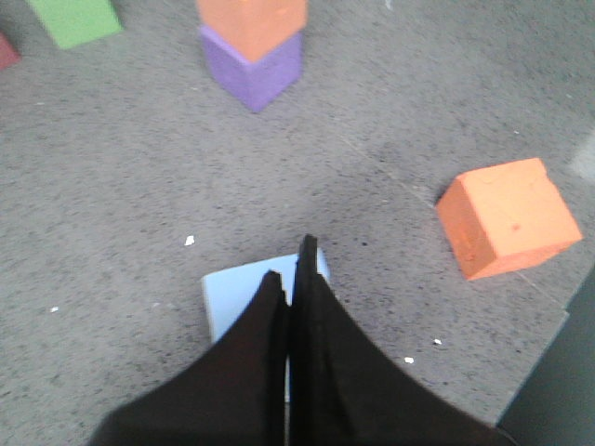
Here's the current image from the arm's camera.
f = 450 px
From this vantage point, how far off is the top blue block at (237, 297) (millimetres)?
222 millimetres

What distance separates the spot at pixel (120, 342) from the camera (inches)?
12.8 inches

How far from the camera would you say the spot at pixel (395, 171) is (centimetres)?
38.4 centimetres

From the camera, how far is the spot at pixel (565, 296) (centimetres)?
34.2 centimetres

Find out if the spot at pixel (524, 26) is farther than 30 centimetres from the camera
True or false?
true

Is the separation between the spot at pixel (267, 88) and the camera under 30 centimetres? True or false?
false

